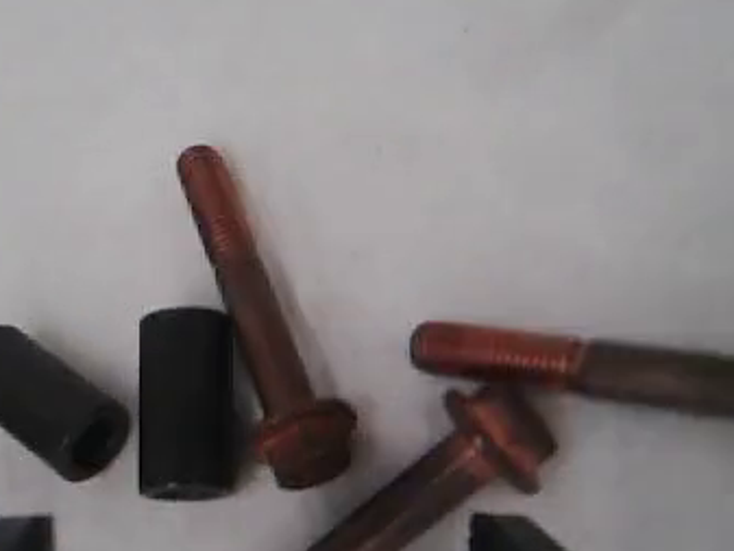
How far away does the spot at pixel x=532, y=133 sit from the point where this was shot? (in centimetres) 21.4
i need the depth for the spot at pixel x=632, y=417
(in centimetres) 19.1
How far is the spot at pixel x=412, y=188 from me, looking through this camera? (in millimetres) 219
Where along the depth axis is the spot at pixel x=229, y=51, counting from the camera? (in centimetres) 24.5
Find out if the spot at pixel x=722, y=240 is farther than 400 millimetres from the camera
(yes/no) no
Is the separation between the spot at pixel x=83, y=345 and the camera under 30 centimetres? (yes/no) yes
